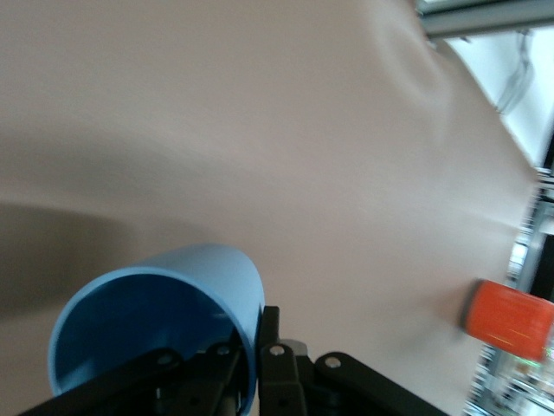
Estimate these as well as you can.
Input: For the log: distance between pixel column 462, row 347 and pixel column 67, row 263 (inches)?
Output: 49.7 in
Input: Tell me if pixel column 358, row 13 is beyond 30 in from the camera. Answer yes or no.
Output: no
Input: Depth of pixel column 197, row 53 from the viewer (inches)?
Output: 10.1 in
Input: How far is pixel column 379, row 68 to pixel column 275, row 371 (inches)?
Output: 16.5 in
